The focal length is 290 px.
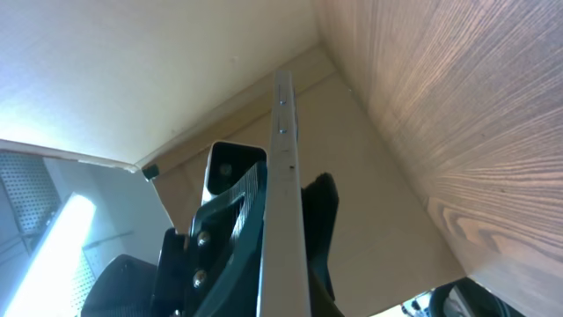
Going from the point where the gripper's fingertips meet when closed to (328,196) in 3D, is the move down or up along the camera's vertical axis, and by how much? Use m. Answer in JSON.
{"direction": "up", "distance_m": 0.020}

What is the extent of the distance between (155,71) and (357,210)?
656 millimetres

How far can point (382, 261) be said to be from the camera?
0.800 metres

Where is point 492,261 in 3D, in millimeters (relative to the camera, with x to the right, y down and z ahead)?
(388, 188, 513)

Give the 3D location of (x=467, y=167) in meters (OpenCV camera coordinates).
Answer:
(0.267, 0.014, 0.400)

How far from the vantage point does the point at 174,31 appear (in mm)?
592

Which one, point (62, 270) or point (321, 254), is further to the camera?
point (62, 270)

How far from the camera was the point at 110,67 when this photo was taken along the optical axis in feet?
1.941

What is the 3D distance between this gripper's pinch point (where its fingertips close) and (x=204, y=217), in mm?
66

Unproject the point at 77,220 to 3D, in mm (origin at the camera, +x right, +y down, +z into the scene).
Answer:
(-1692, 529, 2381)

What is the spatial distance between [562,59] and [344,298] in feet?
2.572

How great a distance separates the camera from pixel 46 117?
628 mm

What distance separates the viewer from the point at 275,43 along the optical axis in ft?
2.670

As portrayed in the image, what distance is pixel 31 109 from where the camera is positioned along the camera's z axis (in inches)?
23.10

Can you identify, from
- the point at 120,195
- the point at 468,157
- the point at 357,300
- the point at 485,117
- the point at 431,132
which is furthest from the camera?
the point at 120,195

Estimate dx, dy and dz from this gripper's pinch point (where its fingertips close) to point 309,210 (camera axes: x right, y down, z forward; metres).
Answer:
(0.013, -0.013, 0.023)

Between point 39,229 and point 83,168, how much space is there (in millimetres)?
739

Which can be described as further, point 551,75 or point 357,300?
point 357,300

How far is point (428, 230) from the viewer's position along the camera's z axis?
78.0cm

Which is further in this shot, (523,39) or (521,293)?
(521,293)

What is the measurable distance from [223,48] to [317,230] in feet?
2.294

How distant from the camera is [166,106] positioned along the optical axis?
2.701 ft

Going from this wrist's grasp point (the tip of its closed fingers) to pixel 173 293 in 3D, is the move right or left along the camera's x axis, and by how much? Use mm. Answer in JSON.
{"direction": "left", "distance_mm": 57}

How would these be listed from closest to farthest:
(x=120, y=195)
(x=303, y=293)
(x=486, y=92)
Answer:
(x=303, y=293), (x=486, y=92), (x=120, y=195)

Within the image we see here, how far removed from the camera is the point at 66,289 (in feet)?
7.295

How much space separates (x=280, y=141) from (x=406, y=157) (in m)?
0.655

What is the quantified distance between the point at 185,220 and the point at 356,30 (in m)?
0.795
